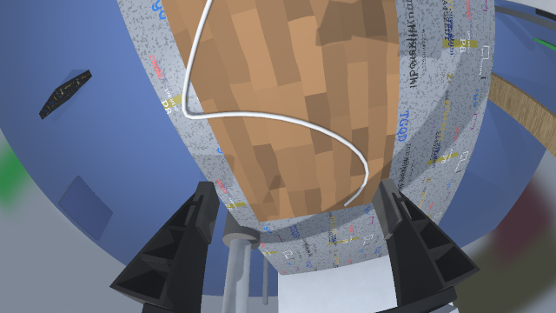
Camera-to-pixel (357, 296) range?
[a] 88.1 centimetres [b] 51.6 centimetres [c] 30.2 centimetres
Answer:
[b] 51.6 centimetres
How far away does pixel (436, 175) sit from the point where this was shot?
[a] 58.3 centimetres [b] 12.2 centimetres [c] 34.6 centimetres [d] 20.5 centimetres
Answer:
[c] 34.6 centimetres
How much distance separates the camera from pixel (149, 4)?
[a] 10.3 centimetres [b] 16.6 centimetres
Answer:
[b] 16.6 centimetres
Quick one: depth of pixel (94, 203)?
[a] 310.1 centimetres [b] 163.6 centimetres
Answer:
[b] 163.6 centimetres
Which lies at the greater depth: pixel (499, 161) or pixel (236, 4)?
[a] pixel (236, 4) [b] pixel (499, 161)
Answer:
[b] pixel (499, 161)
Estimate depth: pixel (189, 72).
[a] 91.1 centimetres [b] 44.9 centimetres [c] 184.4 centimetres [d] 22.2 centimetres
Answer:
[d] 22.2 centimetres
